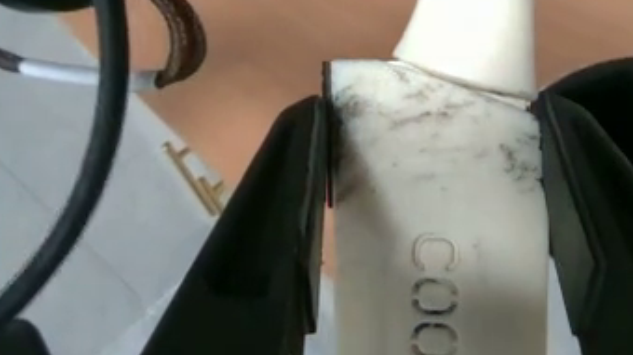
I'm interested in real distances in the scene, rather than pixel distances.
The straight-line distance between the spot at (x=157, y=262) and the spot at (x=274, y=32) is 32.5 in.
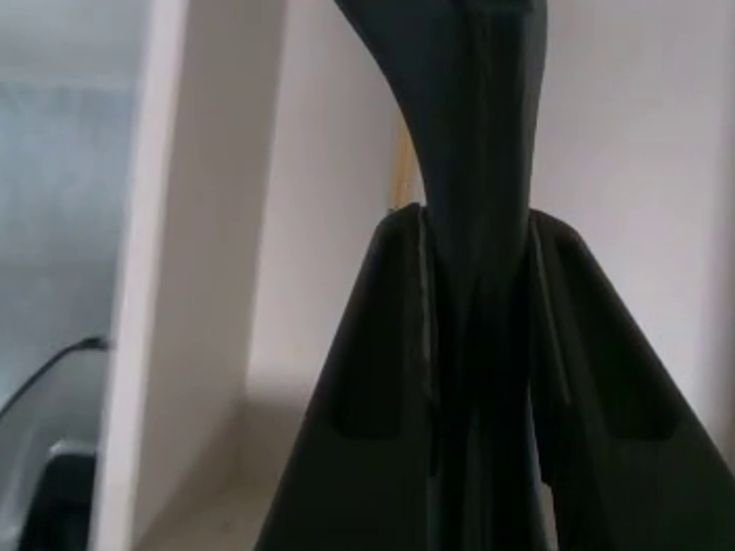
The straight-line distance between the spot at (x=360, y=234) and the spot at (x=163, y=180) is 6.3 in.
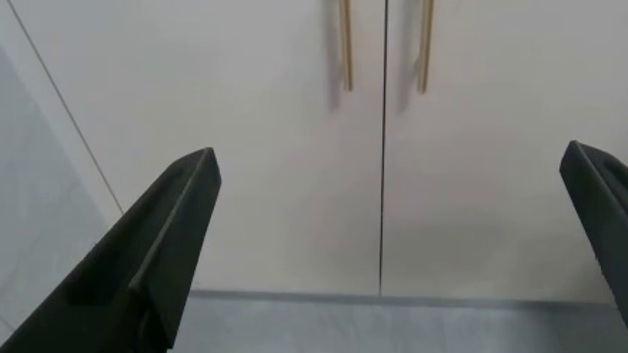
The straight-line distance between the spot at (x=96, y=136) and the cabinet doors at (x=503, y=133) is 21.1 in.
